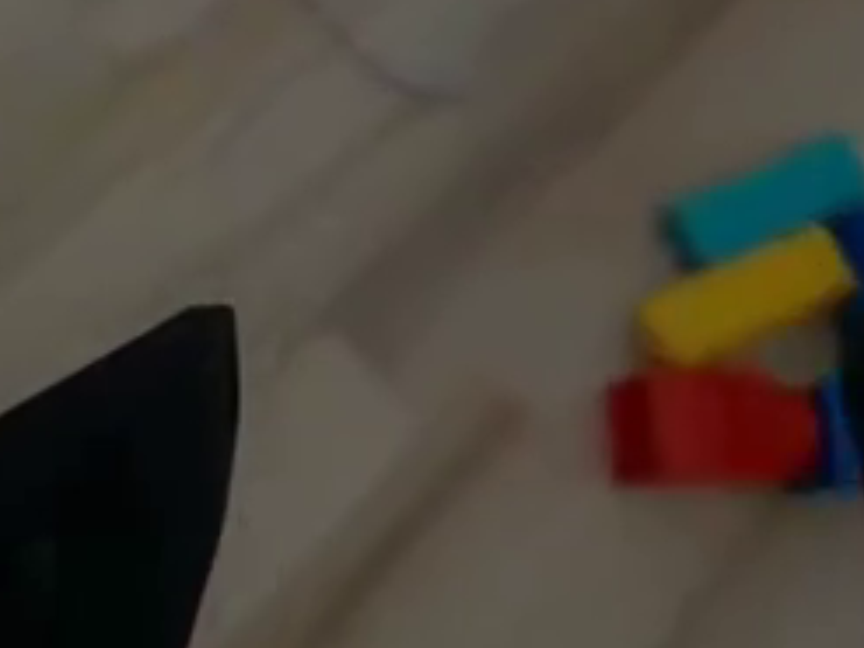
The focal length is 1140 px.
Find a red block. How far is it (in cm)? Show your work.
Location: (711, 425)
Endpoints: (610, 425), (816, 425)
Span in the image = 816 − 610 = 206 px
True span ≈ 6.1 cm
Distance from the camera = focal length × true span / span in the image = 1140 × 6.1 / 206 = 33.8 cm
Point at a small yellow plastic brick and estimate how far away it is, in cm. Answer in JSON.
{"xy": [788, 278], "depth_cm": 36.5}
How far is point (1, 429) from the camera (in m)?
0.08
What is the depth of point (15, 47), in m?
0.34
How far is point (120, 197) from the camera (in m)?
0.33
